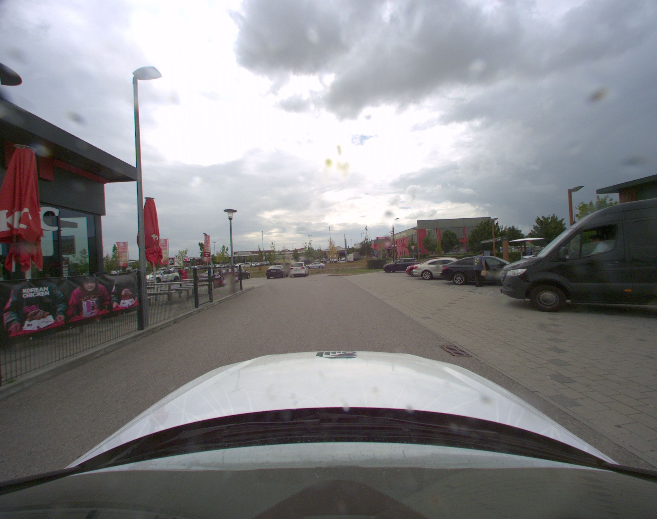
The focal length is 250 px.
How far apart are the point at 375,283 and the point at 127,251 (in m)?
44.1

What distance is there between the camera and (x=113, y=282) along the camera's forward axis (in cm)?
468

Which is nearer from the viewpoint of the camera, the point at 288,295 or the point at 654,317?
the point at 654,317

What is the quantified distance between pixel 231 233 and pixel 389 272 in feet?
58.6

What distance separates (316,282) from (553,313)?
13.1 meters

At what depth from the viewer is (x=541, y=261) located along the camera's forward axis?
636 cm

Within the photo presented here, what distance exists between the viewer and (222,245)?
3554 cm

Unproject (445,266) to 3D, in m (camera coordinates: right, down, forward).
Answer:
(6.01, 0.43, 13.17)

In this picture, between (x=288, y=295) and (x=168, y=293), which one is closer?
(x=168, y=293)

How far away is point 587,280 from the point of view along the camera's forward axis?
5853 millimetres

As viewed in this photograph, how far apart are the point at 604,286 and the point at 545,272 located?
3.57 feet

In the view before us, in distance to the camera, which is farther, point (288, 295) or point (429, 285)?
point (429, 285)

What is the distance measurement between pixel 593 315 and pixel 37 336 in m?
10.3

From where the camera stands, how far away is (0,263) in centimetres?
327

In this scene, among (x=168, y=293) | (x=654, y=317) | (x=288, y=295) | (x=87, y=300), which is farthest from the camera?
(x=288, y=295)

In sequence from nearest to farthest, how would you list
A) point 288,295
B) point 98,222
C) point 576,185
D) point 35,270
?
point 35,270 < point 288,295 < point 98,222 < point 576,185

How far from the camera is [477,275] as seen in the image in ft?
38.3

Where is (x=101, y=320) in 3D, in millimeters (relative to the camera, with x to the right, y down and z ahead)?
(-4117, 1089, 4361)

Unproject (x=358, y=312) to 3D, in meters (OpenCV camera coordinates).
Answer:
(0.73, 1.55, 7.06)

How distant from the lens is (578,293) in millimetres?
5923

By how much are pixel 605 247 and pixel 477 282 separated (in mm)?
5840

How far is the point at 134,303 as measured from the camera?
5.09 meters

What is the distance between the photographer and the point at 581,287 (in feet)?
19.4
